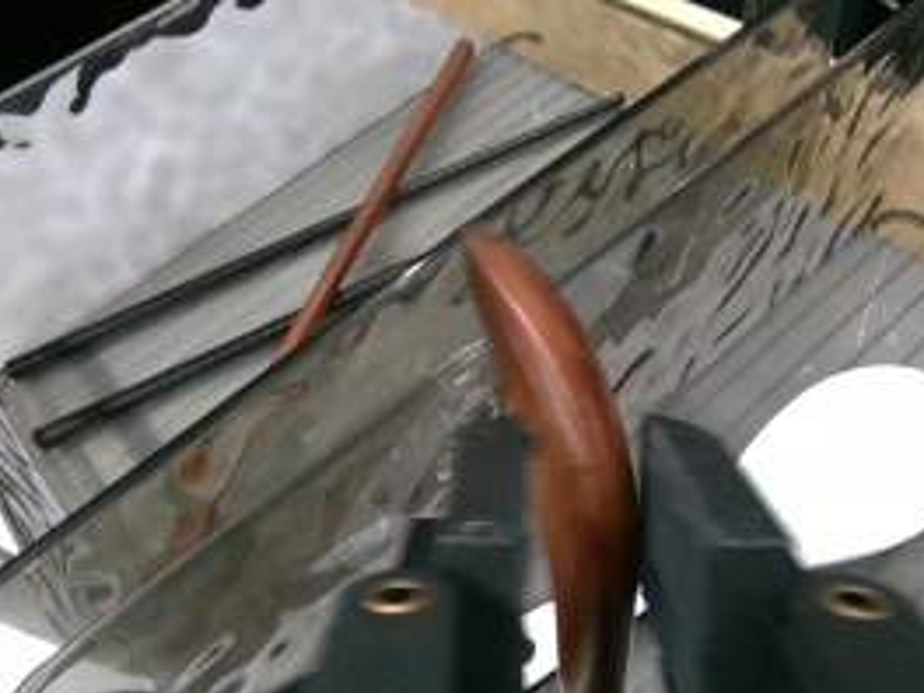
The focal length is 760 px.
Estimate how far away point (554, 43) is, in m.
0.311
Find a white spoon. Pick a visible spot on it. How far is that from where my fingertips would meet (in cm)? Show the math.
Where the fingertips would meet: at (567, 464), depth: about 11.2 cm
White spoon: at (859, 463), depth: about 17.8 cm
Ahead = object depth - fingertip depth = 17.8 - 11.2 = 6.6 cm
Right of the fingertips: about 7.4 cm
Down from the fingertips: about 0.4 cm
Total distance = sqrt(ahead^2 + right^2 + down^2) = sqrt(6.6^2 + 7.4^2 + 0.4^2) = 9.9 cm
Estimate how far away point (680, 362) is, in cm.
20.7
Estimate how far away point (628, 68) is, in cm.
28.8
